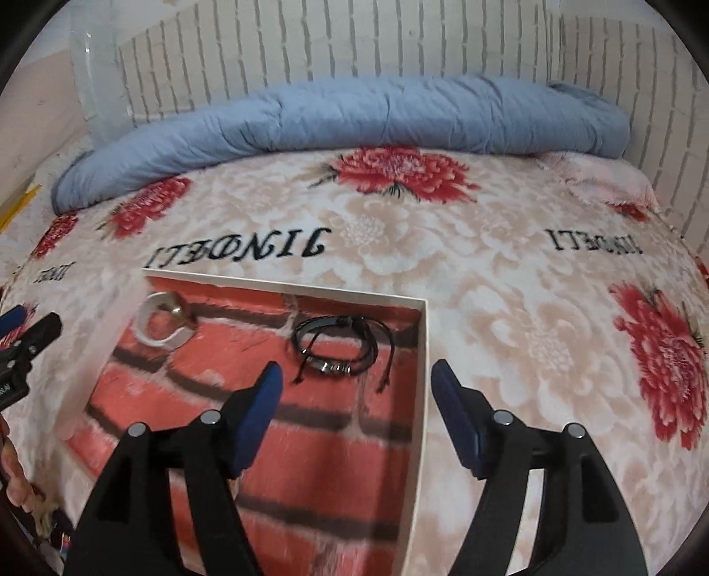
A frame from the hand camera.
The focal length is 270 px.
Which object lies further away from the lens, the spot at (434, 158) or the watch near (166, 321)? The spot at (434, 158)
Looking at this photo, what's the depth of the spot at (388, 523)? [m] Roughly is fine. 0.13 m
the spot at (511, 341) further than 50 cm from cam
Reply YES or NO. NO
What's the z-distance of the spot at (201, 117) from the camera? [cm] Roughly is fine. 53 cm
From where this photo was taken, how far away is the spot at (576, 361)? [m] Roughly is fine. 0.19 m
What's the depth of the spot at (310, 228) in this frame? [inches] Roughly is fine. 14 in
